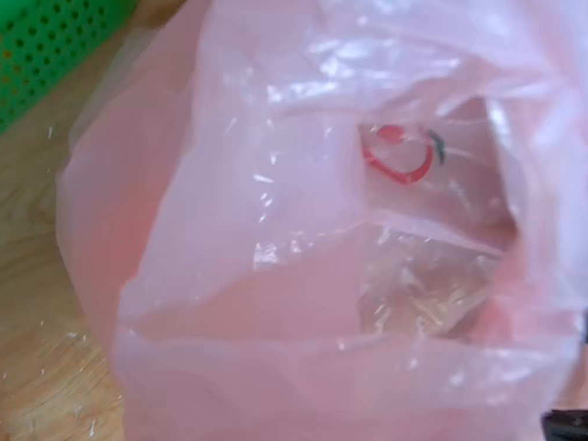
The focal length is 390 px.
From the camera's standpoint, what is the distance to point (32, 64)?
209mm

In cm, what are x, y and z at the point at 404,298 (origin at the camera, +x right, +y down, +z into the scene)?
(6.7, 4.4, 23.0)

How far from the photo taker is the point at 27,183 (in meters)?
0.247

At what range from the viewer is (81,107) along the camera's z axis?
250 millimetres

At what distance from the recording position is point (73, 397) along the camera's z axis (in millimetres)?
233

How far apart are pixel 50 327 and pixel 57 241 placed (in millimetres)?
47

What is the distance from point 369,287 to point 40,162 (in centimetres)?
20.6

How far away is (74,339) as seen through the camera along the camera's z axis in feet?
0.776

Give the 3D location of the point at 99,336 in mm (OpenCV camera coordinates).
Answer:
(-113, 64, 236)

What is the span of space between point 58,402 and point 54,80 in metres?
0.170

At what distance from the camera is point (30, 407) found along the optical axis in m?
0.234

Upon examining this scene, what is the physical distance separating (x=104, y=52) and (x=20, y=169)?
8.1cm

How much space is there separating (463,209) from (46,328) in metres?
0.255

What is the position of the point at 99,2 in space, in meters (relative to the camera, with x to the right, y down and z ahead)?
(-0.092, -0.097, 0.209)

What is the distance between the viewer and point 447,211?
233 mm

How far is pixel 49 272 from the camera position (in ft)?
0.791

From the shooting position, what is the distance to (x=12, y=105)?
226 mm

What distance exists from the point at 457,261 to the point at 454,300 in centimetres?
2.2
